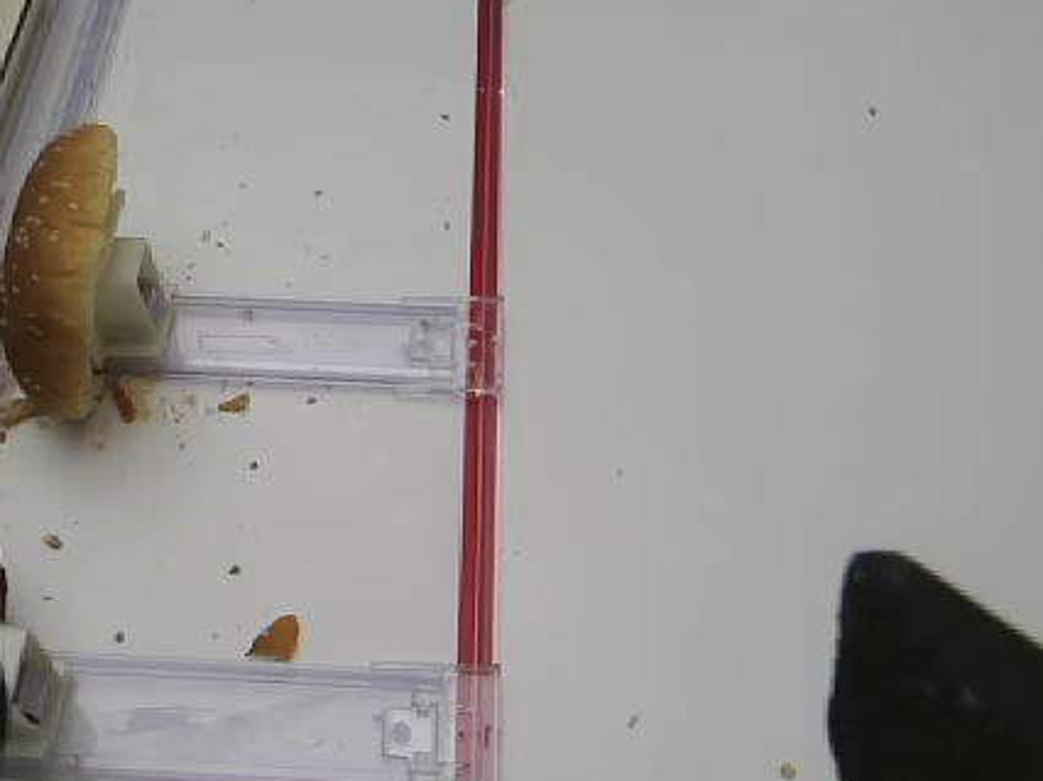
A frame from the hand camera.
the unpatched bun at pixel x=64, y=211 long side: 3.4 inches
